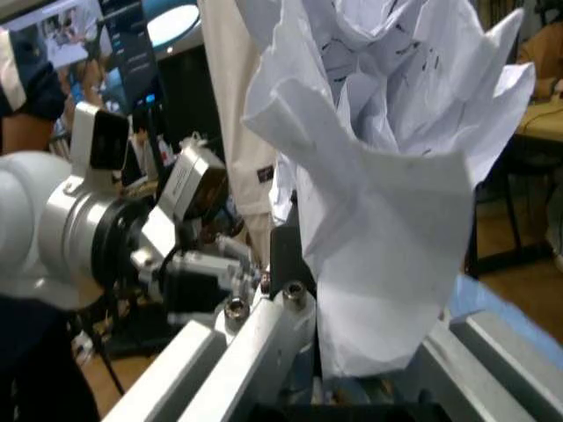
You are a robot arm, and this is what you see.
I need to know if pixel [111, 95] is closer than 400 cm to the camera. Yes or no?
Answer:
Yes
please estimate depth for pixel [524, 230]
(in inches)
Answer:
I'd say 70.2 in.
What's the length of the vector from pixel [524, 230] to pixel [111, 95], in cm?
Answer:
Looks like 265.8 cm.
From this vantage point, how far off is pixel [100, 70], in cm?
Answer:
The depth is 169.8 cm.
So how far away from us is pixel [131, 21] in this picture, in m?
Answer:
I'd say 1.628 m.
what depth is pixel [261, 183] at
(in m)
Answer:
It's 0.837 m away.
